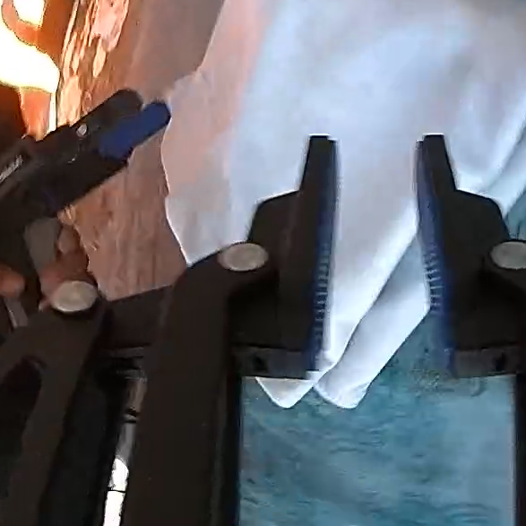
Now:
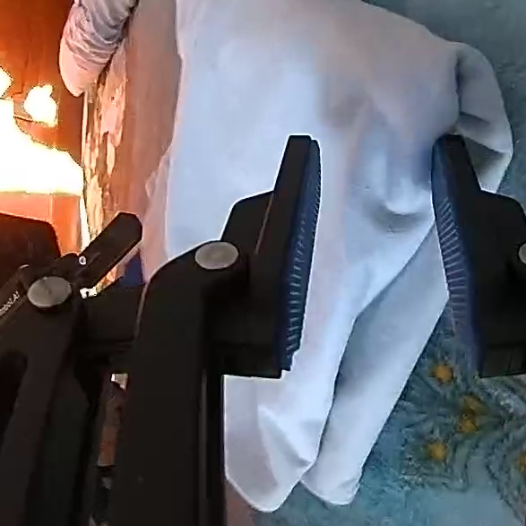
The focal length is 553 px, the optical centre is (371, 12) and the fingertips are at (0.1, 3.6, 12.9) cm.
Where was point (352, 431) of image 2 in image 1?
[381, 336]
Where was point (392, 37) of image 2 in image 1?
[508, 11]
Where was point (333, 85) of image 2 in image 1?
[446, 41]
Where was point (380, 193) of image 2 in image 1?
[469, 133]
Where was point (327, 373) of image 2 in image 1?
[373, 284]
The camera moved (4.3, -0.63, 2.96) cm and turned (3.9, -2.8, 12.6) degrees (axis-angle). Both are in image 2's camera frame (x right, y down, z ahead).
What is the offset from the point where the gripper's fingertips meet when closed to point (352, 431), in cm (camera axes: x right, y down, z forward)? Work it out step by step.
Same point in image 1: (381, 336)
Lens distortion: too large to triangulate
Depth by eye ≈ 13.0 cm
Right of the camera ≈ -0.6 cm
Down from the camera ≈ 12.5 cm
From the fingertips = (right, down, depth) - fingertips = (-0.6, 12.5, 13.0) - (0.1, 3.6, 12.9) = (-0.7, 8.9, 0.1) cm
Would closing now pinch that exact spot? no
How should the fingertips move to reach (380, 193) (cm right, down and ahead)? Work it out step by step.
Same point in image 1: (469, 133)
Lens distortion: small
With the camera's turn undone = (469, 133) rotated by (-3.9, 2.8, -12.6) degrees = (528, 146)
Shift in x = 528 - 380 = 148 px
Pixels from centre = 528 - 371 = 157 px
Depth = (focal length * move right - pixels from centre * move ahead) / shift = (553 * 4.3 - 157 * 2.96) / 148 = (2377.9 - 464.72) / 148 = 1913.18 / 148 = 12.9 cm
Right of the camera = (x - centre x) * depth / focal length = (380 - 371) * 12.9 / 553 = 0.2 cm
Down from the camera = (y - centre y) * depth / focal length = (193 - 12) * 12.9 / 553 = 4.2 cm
From the fingertips = (right, down, depth) - fingertips = (0.2, 4.2, 12.9) - (0.1, 3.6, 12.9) = (0.1, 0.6, 0.0) cm
Would closing now pinch that exact spot? yes
